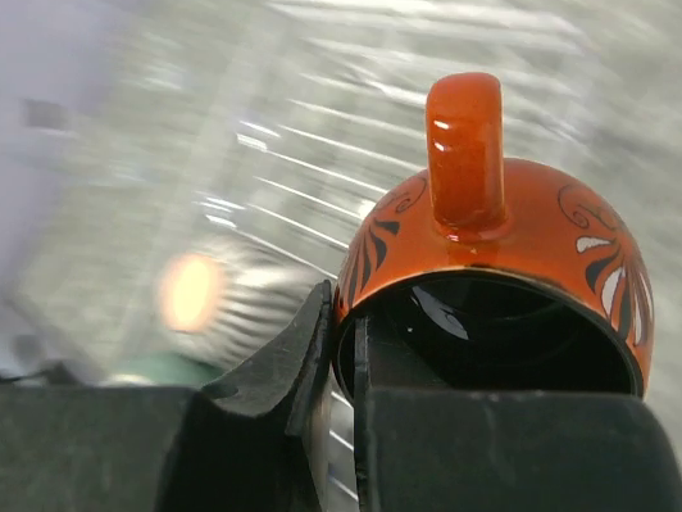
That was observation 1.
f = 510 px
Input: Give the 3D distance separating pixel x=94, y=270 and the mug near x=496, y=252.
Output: 25.5 inches
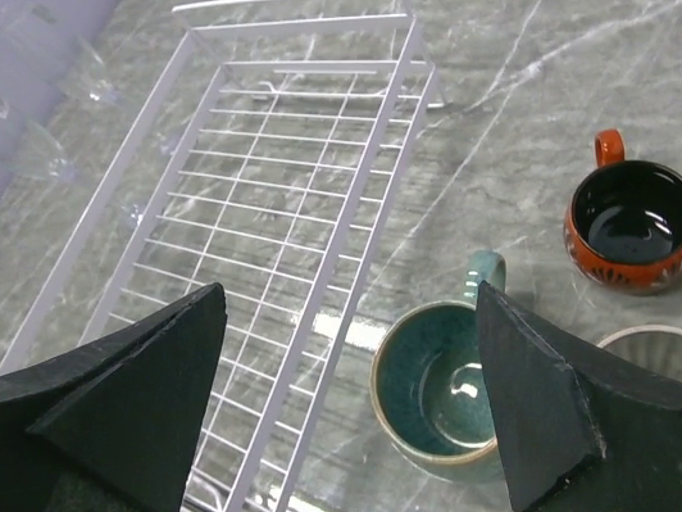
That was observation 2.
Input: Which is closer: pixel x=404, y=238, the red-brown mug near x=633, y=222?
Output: the red-brown mug near x=633, y=222
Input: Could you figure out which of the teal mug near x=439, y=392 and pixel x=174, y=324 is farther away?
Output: the teal mug near x=439, y=392
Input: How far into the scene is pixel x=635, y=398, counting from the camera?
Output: 2.6 inches
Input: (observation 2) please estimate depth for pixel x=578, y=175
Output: 15.2 inches
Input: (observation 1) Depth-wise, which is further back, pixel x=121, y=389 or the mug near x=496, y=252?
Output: the mug near x=496, y=252
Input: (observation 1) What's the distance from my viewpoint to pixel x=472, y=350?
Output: 6.3 inches
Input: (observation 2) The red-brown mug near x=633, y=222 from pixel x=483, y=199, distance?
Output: 4.6 inches
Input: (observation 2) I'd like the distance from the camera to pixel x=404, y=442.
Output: 11.1 inches
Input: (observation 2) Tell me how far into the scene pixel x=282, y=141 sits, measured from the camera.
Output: 21.7 inches
